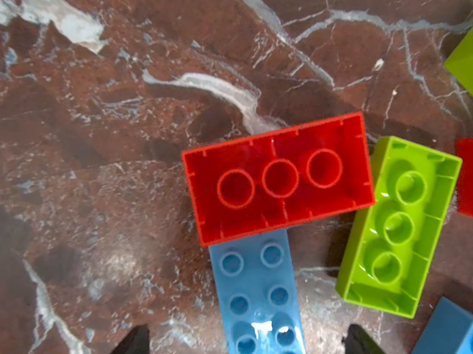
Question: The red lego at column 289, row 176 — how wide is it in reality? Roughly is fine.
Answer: 0.03 meters

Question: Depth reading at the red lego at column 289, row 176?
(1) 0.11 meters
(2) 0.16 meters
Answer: 1

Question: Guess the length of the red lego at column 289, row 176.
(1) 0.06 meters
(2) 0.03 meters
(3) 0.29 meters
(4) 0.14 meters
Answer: 1

